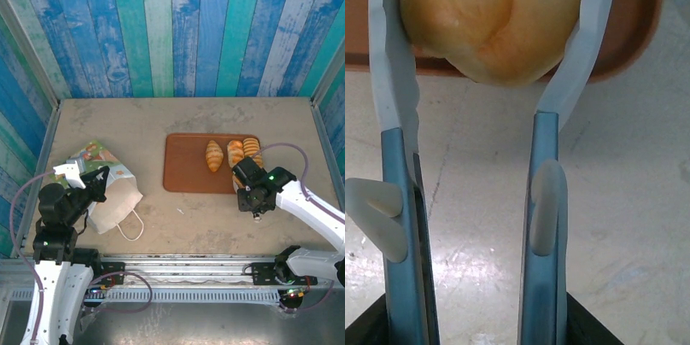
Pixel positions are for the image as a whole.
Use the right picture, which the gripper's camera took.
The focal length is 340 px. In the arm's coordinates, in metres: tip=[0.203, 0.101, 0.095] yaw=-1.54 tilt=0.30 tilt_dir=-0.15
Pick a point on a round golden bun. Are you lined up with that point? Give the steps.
Round golden bun: at (491, 30)
Where the gripper would land: (466, 222)
Error right in the picture ≈ 0.009 m
Error up in the picture ≈ 0.083 m
Picture right, in the arm's axes = (cos(yaw), sin(yaw)) = (cos(-1.54), sin(-1.54)) = (0.031, -1.000)
Picture up, in the arm's axes = (-sin(yaw), cos(yaw)) = (1.000, 0.031)
Move = error right · picture right + error up · picture up = 0.009 · (0.031, -1.000) + 0.083 · (1.000, 0.031) = (0.083, -0.006) m
New position = tip + move = (0.203, 0.101) + (0.083, -0.006) = (0.286, 0.095) m
Distance to move = √(0.083² + (-0.006)²) = 0.083 m
Lined up (within 0.02 m)? 0.083 ≥ 0.02, so no
